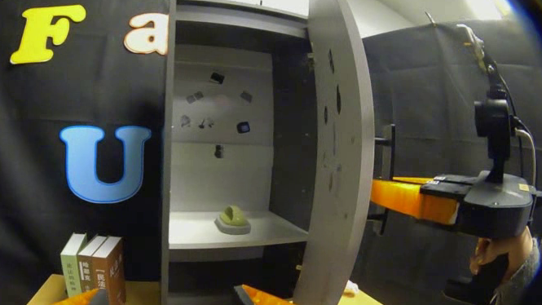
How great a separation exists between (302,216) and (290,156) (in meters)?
0.208

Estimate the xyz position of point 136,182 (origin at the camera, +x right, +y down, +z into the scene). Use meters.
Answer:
(-0.491, 0.125, 0.860)

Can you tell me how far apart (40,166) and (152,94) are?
1.783 feet

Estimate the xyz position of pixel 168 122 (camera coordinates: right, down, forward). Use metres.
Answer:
(-0.198, -0.069, 0.480)

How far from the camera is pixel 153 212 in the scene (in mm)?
892

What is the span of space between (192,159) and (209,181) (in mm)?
98

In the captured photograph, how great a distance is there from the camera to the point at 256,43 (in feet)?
2.525

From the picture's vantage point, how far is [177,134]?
2.555ft

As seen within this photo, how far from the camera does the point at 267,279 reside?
703mm

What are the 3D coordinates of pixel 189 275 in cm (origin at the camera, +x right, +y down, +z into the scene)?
(-20.9, 40.6, 65.3)

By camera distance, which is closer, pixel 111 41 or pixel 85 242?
pixel 85 242

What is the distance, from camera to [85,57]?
757mm

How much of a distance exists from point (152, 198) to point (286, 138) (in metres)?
0.554

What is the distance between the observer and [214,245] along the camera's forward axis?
0.547 metres

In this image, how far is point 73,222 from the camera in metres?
0.716

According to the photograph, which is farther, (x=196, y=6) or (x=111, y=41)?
(x=111, y=41)

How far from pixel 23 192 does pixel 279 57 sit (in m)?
1.081

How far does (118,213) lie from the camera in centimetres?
81.7

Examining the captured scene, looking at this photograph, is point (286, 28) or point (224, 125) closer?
point (286, 28)

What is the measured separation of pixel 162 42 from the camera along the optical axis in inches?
36.73

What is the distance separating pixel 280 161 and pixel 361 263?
839 millimetres
